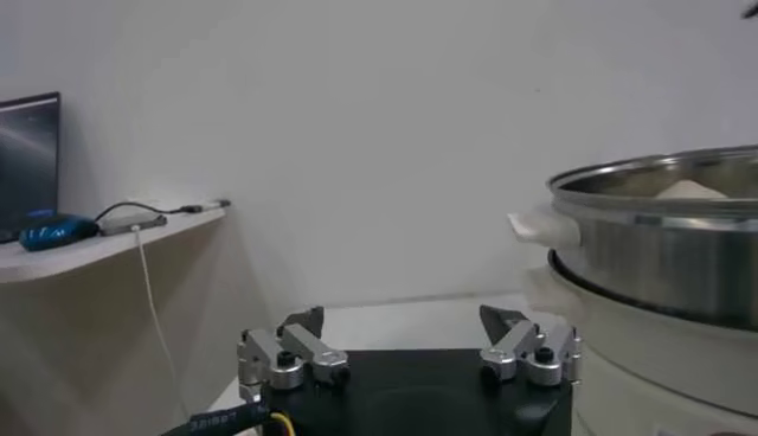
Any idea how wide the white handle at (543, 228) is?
~48 mm

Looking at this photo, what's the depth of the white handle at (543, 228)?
~308 mm

